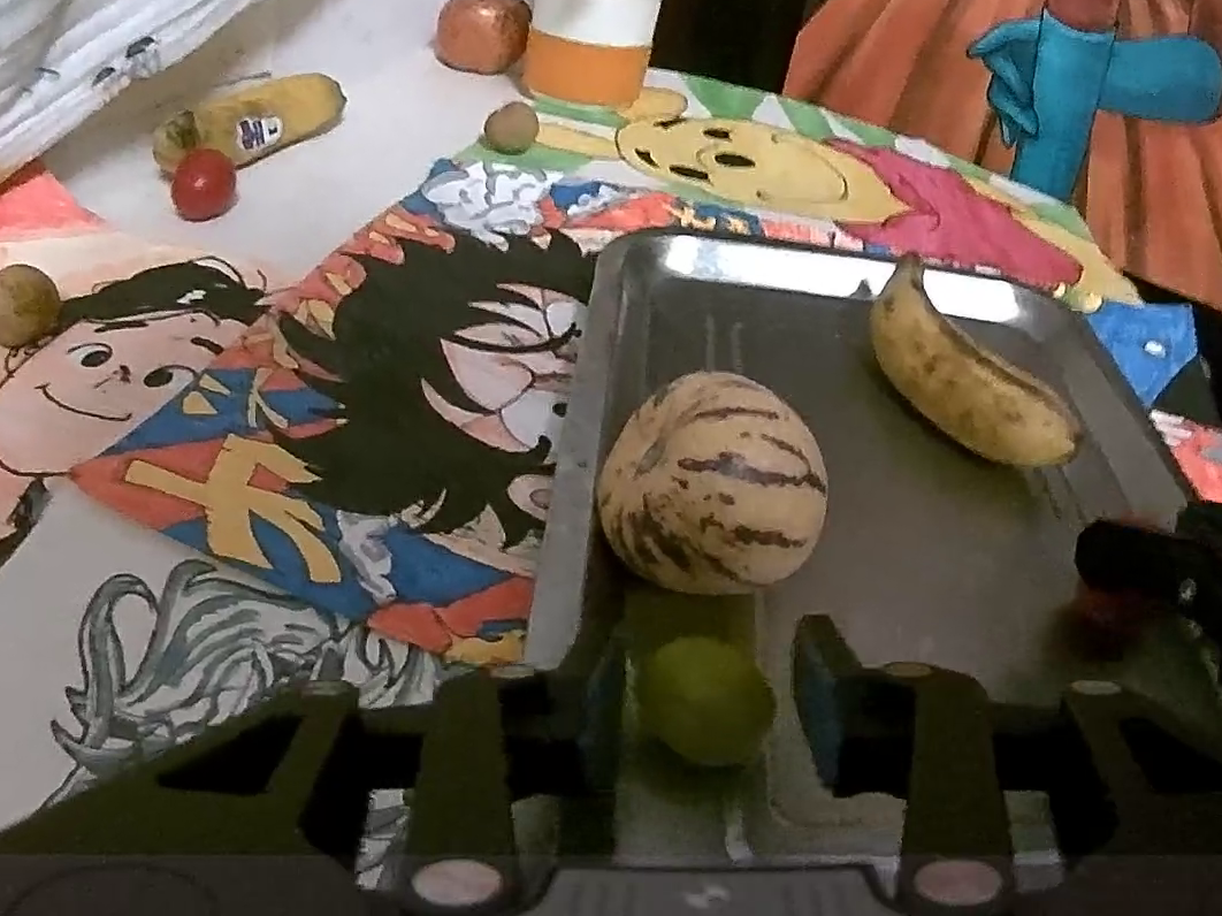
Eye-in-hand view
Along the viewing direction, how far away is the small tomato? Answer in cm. 29.1 cm, roughly.
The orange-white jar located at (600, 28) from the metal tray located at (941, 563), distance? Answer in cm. Estimated: 38.8 cm.
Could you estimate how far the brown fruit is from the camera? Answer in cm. About 20.1 cm from the camera.
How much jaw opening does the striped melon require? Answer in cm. Roughly 5.2 cm.
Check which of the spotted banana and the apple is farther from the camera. The apple is the farther one.
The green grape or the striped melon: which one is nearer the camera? The green grape is in front.
